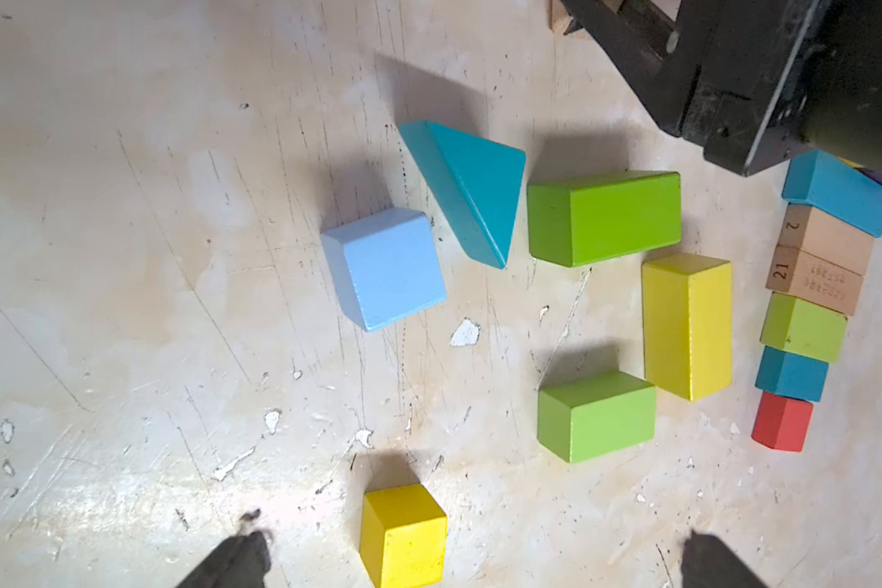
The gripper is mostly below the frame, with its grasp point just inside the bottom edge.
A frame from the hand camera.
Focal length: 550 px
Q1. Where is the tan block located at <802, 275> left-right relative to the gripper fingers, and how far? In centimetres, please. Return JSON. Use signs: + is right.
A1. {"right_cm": 19.6}

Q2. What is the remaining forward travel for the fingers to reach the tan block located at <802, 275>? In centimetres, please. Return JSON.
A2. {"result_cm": 21.5}

